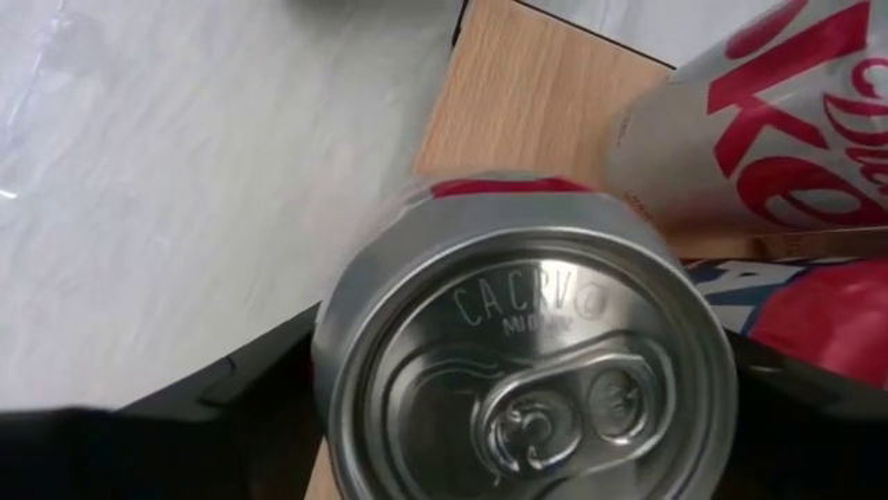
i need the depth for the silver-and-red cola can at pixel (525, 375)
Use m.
about 0.064 m
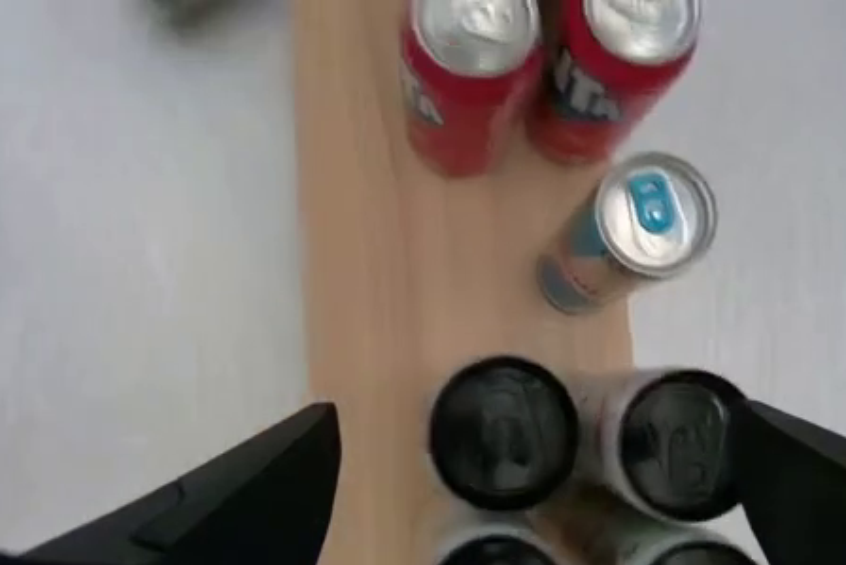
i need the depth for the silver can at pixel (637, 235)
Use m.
about 0.243 m
